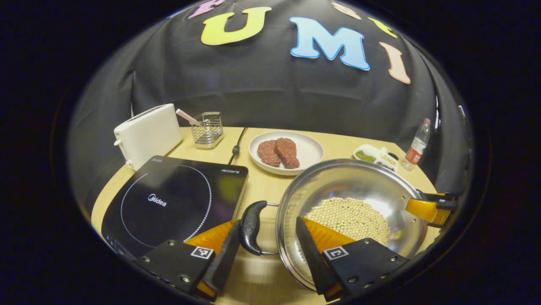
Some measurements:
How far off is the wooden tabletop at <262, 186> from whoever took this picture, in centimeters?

29.5 centimeters

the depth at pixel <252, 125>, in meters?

0.604 meters

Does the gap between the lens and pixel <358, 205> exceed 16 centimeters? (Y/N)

Y

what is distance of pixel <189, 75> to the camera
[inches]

17.5 inches

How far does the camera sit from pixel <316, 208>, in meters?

0.221 meters

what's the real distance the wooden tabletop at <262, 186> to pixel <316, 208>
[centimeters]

13.2 centimeters

